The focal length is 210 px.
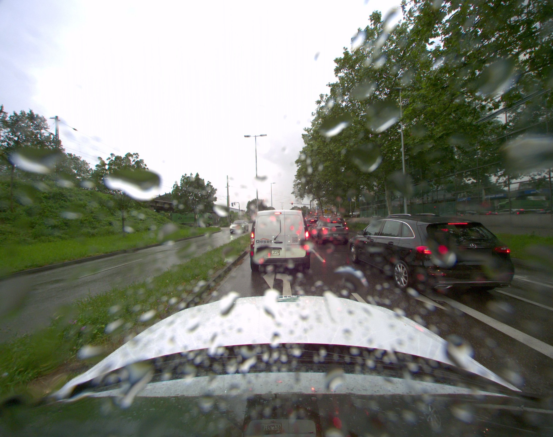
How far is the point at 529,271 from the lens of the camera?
5617 millimetres

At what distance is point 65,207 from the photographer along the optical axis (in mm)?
20514

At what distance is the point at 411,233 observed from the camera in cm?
431

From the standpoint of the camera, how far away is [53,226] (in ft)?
52.5

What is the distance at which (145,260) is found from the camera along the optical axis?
9005 millimetres

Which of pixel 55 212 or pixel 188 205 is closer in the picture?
pixel 55 212

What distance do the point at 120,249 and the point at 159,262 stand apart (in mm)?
6464

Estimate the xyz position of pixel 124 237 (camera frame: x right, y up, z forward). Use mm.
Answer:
(-13610, -1737, 18049)

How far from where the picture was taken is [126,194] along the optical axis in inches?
725

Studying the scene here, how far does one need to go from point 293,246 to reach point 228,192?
4991cm

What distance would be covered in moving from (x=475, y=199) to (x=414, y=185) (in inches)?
609

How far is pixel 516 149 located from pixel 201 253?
1145 inches

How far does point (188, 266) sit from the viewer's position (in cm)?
571

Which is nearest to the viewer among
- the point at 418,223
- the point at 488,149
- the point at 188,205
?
the point at 418,223

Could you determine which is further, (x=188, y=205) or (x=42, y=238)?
(x=188, y=205)

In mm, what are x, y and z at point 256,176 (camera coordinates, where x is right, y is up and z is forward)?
(-2504, 4185, 21679)

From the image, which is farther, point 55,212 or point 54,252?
point 55,212

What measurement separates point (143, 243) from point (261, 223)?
1319cm

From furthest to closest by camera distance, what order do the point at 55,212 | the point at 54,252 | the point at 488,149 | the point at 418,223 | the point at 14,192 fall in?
1. the point at 55,212
2. the point at 14,192
3. the point at 54,252
4. the point at 488,149
5. the point at 418,223

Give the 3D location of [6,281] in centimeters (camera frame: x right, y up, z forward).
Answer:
(-947, -218, 715)

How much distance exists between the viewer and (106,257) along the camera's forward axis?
11290 mm

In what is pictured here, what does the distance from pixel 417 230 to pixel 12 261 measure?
1421 cm

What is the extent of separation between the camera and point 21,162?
15.9 meters
